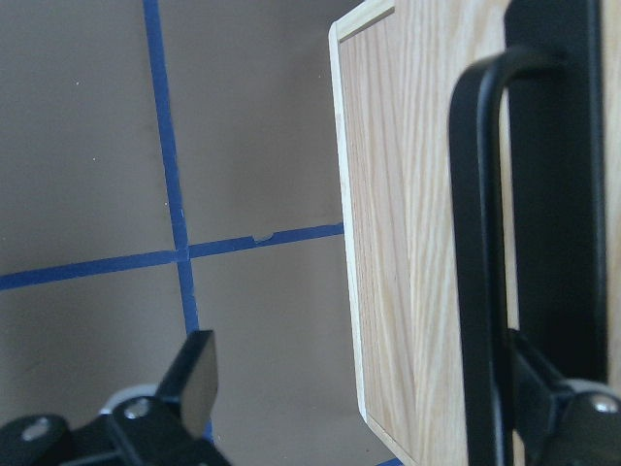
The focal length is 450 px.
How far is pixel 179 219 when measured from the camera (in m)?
0.333

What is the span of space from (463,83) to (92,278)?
282 mm

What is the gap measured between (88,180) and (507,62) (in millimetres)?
275

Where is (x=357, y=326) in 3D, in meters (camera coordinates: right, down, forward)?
(0.033, 0.082, 0.389)

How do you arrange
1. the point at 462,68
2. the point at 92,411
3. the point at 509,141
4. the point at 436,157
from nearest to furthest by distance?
the point at 509,141
the point at 462,68
the point at 436,157
the point at 92,411

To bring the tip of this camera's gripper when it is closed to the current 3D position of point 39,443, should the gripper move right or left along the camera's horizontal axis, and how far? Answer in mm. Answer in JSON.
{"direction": "left", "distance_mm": 66}

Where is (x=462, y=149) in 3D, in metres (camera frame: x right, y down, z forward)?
(0.042, -0.024, 0.132)

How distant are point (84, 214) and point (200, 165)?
0.278ft

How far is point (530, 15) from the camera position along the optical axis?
143mm

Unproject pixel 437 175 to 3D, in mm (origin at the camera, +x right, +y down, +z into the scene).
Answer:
(65, -31, 251)

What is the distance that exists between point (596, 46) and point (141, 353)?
0.328 meters

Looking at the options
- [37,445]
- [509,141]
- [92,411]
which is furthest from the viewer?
[92,411]

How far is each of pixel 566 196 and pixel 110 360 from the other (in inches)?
12.34

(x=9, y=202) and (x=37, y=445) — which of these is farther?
(x=9, y=202)

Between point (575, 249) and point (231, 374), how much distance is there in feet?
0.959

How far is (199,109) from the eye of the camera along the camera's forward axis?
0.327 m

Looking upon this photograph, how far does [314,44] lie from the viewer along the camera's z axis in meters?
0.352

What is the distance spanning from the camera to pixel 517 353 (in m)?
0.126

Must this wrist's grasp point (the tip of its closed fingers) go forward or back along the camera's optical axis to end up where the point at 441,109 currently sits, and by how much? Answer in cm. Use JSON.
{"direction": "forward", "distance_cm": 7.9}

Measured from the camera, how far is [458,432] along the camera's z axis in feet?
0.893

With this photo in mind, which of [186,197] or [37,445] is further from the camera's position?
[186,197]

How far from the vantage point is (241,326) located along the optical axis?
0.363 metres

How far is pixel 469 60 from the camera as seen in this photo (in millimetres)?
212

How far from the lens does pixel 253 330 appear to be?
1.204 feet

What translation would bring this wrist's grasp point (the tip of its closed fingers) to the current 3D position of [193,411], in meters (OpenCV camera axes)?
(-0.044, 0.008, -0.041)

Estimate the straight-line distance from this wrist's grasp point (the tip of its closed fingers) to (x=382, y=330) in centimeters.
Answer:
19.5

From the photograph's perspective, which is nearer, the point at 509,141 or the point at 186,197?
the point at 509,141
